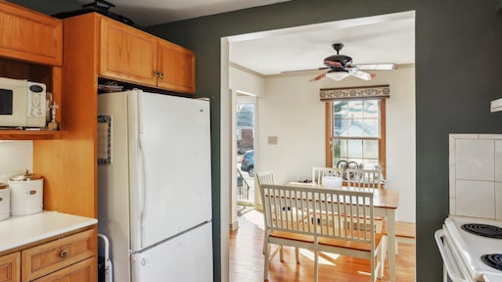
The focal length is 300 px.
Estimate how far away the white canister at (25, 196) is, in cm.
183.1
